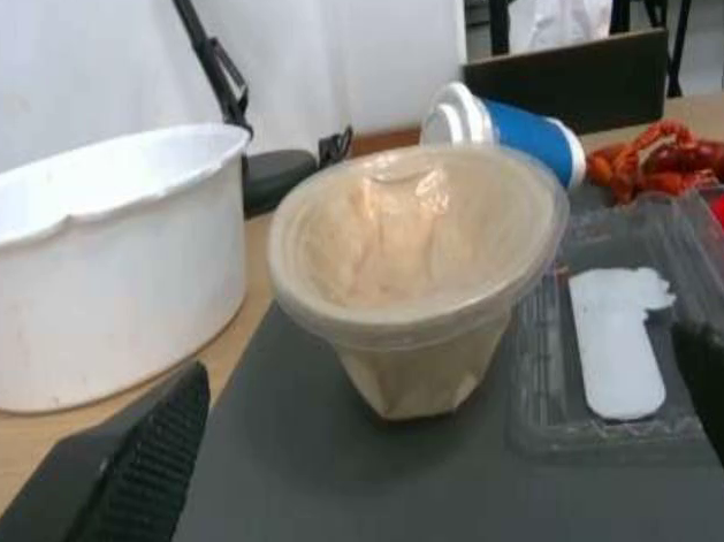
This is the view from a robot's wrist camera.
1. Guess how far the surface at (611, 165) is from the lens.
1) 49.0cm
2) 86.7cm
1)
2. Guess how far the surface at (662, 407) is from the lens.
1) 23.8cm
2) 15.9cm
1)
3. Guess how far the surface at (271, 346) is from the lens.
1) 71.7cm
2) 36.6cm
2)
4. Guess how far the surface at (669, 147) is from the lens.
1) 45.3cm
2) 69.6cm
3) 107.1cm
1)
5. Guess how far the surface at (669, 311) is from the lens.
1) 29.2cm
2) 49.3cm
1)
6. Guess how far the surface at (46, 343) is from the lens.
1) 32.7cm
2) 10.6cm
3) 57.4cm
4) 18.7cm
1)
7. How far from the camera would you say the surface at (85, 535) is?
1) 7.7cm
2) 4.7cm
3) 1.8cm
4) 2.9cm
1)
